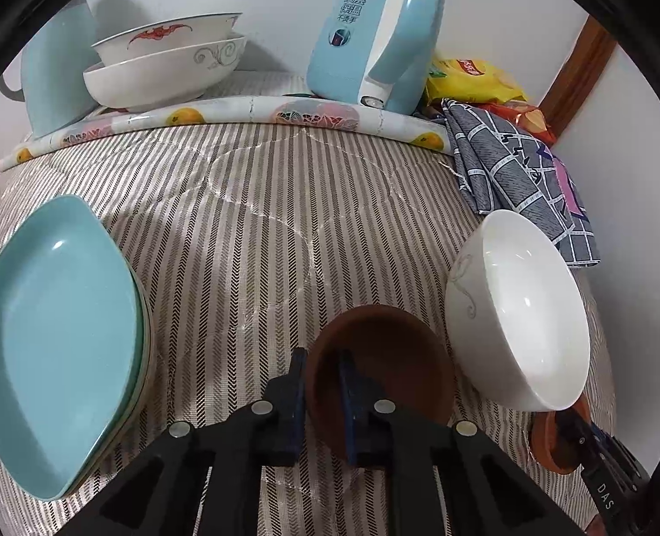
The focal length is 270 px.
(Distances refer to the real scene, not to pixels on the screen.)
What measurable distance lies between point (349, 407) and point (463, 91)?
1.302 ft

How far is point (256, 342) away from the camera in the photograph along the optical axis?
12.6cm

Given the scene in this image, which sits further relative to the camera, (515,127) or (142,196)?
(515,127)

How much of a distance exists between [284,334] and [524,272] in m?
0.166

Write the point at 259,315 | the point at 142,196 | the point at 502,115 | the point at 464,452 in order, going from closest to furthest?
the point at 464,452 < the point at 259,315 < the point at 142,196 < the point at 502,115

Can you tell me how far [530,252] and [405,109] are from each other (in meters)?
0.217

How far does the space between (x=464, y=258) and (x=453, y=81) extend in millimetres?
312

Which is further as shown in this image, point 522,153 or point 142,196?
point 522,153

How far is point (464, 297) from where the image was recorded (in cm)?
11.5

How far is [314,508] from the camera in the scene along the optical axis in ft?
0.288

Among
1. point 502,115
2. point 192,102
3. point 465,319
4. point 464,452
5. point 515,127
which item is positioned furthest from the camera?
point 502,115

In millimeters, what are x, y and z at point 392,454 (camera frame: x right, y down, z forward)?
(17, 48, 56)

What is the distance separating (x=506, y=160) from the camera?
0.193 metres

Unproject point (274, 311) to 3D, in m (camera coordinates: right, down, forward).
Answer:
(-0.029, 0.023, 0.137)

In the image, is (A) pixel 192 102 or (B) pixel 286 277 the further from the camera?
(A) pixel 192 102

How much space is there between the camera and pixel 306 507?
0.087 metres

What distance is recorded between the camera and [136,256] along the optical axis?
13.2cm

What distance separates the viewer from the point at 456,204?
229mm

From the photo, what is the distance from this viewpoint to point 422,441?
59 millimetres

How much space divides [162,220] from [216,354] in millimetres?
96

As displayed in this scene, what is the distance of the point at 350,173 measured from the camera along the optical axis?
0.210 metres

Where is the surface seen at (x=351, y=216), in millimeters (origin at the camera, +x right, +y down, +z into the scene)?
(15, -36, 185)

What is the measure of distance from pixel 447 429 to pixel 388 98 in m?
0.297
